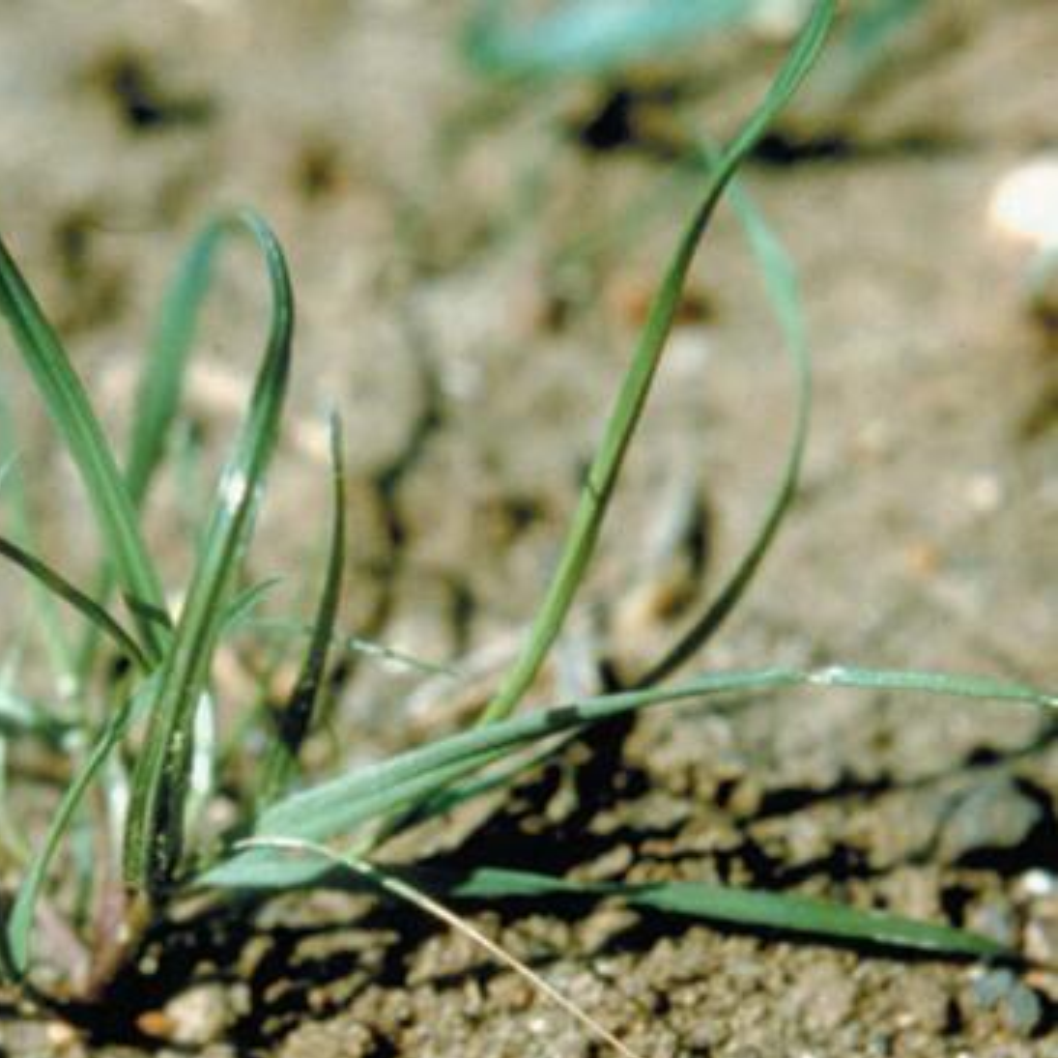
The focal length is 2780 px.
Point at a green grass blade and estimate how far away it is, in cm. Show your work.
Pixel: (557, 720)
Edge pixels: (262, 818), (1056, 697)
Size in pixels = sqrt((1056 - 262)^2 + (818 - 697)^2) = 803 px
Actual size: about 8.0 cm
Distance from the camera = focal length * actual size / size in pixels = 2780 * 8.0 / 803 = 27.7 cm
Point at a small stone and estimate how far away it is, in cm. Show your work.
Pixel: (992, 824)
Edge pixels: (940, 853), (1042, 798)
Size in pixels = sqrt((1042 - 940)^2 + (853 - 798)^2) = 116 px
Actual size: about 1.3 cm
Distance from the camera = focal length * actual size / size in pixels = 2780 * 1.3 / 116 = 31.2 cm
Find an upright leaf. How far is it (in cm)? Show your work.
Pixel: (207, 607)
Edge pixels: (137, 891), (271, 230)
Size in pixels = sqrt((271 - 137)^2 + (891 - 230)^2) = 674 px
Actual size: about 6.4 cm
Distance from the camera = focal length * actual size / size in pixels = 2780 * 6.4 / 674 = 26.4 cm
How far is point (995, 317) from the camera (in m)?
0.385
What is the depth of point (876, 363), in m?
0.386
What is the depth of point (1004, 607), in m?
0.343
